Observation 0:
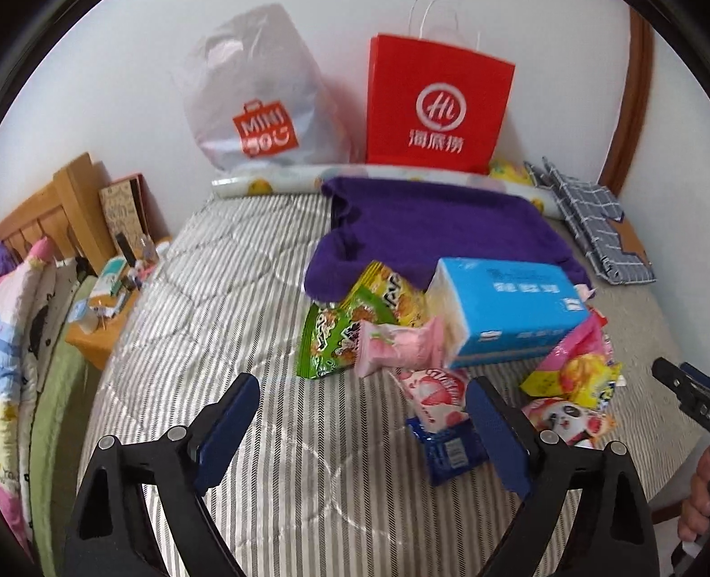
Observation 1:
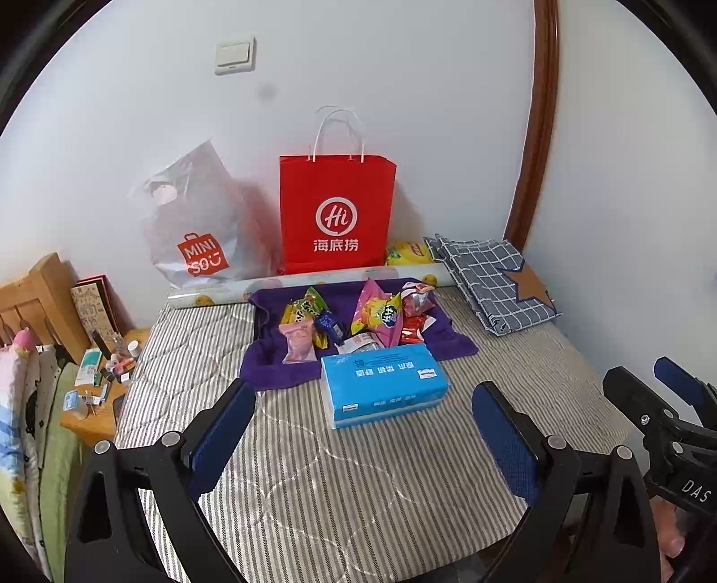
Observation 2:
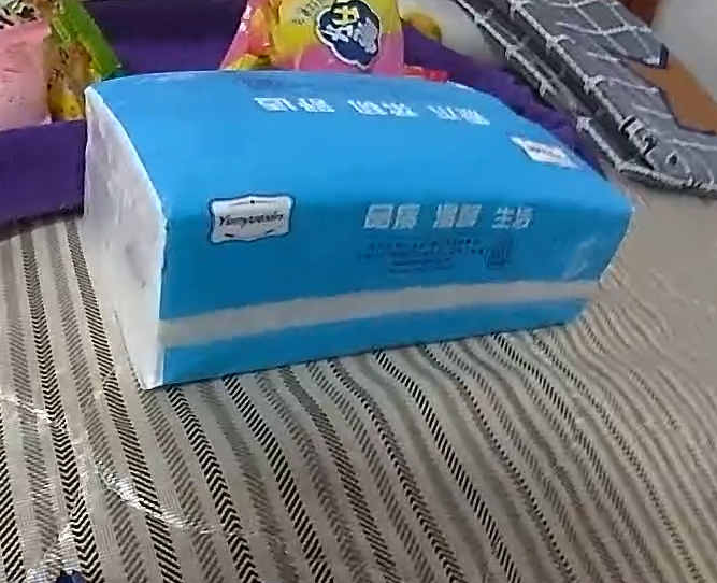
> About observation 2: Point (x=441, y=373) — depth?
Depth: 19.7 cm.
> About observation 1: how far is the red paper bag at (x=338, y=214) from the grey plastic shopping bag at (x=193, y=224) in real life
Around 28.7 cm.
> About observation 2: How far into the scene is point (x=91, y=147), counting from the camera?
Looks like 18.6 cm.
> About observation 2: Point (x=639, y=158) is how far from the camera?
41.2 cm from the camera.
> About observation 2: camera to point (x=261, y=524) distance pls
The camera is 13.8 cm from point (x=261, y=524).
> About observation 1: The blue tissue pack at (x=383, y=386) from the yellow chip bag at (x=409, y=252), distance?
The distance is about 42.7 cm.
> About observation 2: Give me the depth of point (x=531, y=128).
Estimated at 22.9 cm.
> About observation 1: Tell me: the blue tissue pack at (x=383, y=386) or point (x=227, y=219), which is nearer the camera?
The blue tissue pack at (x=383, y=386), by the look of it.
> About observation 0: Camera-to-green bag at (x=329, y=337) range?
The green bag at (x=329, y=337) sits about 20.3 cm away.
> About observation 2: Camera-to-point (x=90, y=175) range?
It's 19.1 cm away.
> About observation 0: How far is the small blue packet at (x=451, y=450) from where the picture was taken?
Depth: 15.8 cm.
